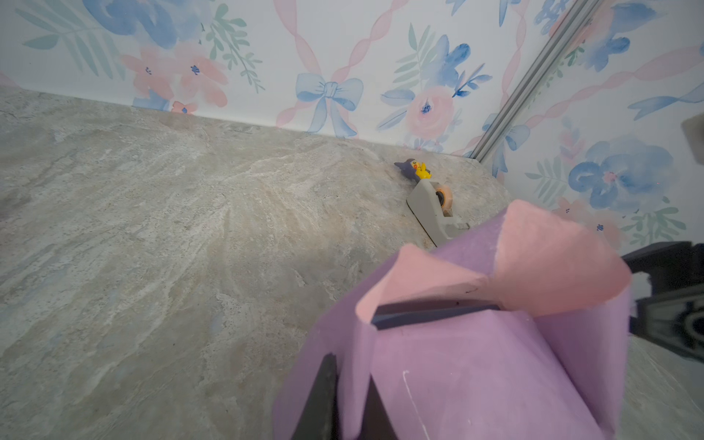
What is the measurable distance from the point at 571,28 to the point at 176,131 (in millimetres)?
849

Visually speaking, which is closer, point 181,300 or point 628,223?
point 181,300

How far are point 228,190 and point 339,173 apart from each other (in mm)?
193

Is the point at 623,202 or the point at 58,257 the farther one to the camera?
the point at 623,202

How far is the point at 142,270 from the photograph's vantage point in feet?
0.775

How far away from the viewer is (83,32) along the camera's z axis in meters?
0.348

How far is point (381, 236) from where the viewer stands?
1.239 ft

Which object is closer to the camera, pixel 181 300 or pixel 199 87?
pixel 181 300

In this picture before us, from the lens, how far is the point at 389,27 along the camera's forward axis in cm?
47.1

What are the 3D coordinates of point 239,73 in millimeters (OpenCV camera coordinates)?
(-191, -254, 442)

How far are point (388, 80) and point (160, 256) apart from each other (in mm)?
520

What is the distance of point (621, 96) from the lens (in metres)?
0.508

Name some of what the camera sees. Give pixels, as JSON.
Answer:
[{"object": "box", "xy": [433, 310]}]

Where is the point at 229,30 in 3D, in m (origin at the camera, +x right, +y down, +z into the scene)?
(-0.189, -0.295, 0.399)

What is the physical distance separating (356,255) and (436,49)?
1.547 feet

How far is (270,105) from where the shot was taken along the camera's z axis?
492 mm

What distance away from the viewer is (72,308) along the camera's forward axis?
20.0 centimetres

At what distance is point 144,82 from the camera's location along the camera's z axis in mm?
405
